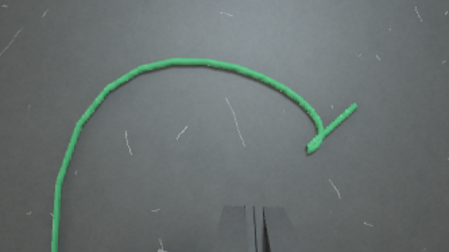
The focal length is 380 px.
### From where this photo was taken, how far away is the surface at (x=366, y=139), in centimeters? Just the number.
20

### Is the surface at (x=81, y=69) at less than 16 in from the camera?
yep

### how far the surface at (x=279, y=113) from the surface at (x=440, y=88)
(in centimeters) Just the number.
12

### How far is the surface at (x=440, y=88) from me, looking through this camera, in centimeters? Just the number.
22

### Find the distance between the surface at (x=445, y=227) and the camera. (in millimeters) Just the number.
200

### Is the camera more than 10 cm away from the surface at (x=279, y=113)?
yep

